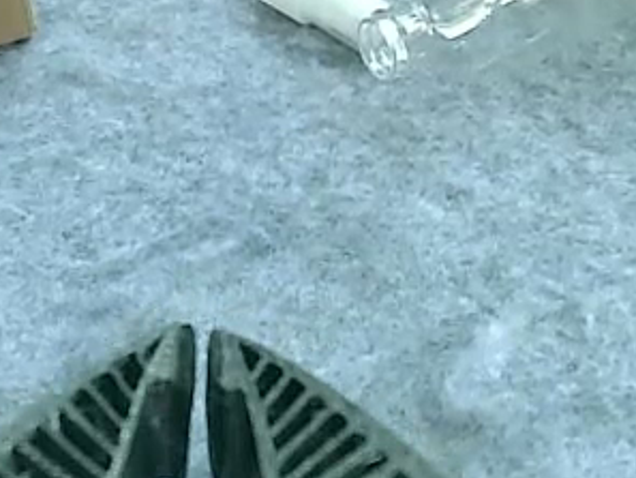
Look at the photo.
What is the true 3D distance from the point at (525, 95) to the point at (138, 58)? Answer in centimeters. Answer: 11.0 centimeters
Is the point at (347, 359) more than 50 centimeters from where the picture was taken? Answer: no
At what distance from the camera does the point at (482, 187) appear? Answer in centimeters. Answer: 24.8 centimeters
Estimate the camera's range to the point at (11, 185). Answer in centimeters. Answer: 24.4 centimeters
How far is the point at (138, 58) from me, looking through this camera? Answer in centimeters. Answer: 27.4 centimeters
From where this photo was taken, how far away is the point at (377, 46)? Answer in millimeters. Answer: 268 millimeters
